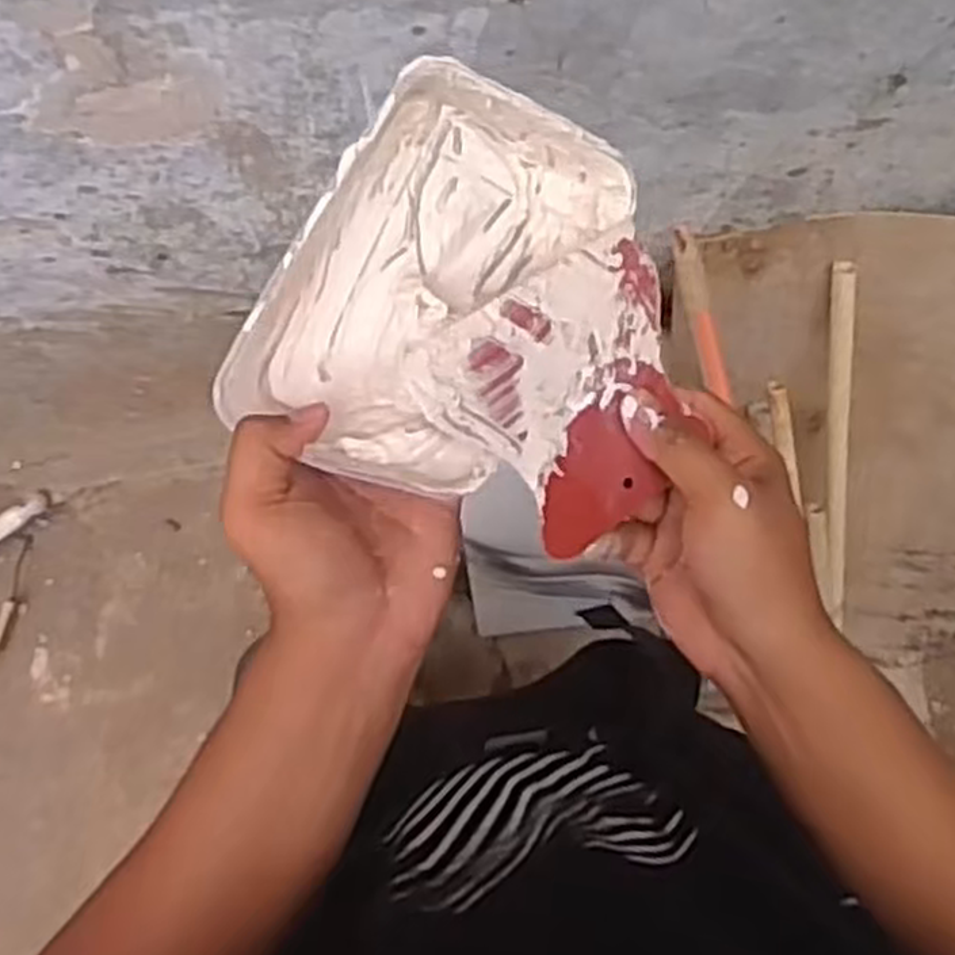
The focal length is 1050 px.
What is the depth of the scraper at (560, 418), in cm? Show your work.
Edges: (420, 408), (657, 272)
Physical size ≈ 11.6 cm
Apparent size = sqrt((657 - 420)^2 + (408 - 272)^2) = 273 px
Distance = focal length * physical size / apparent size = 1050 * 11.6 / 273 = 44.6 cm
